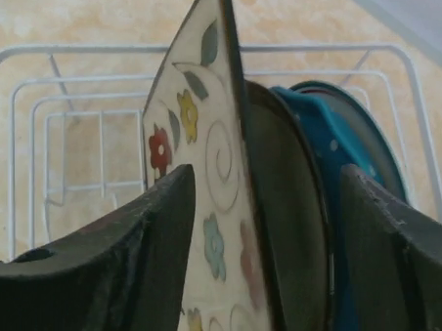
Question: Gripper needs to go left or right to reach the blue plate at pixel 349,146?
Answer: Right

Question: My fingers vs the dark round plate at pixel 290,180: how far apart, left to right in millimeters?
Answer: Right by 10 mm

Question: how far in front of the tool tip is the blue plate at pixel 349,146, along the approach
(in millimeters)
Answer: Approximately 56 mm

